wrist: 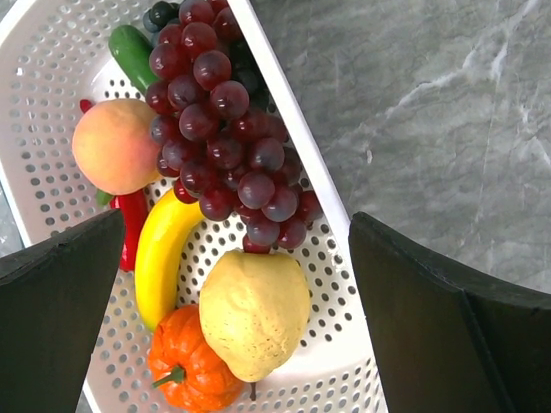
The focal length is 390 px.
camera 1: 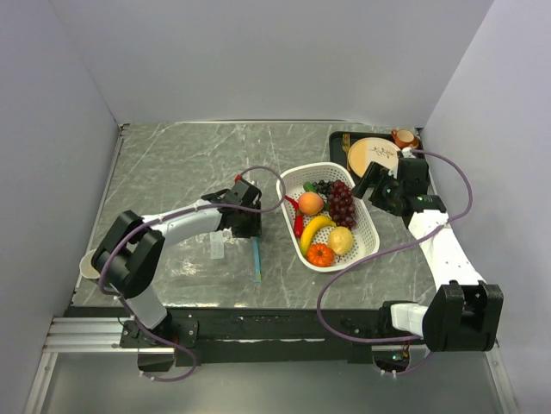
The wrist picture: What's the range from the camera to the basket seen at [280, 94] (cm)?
19.7

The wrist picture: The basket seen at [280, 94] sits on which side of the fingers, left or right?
right

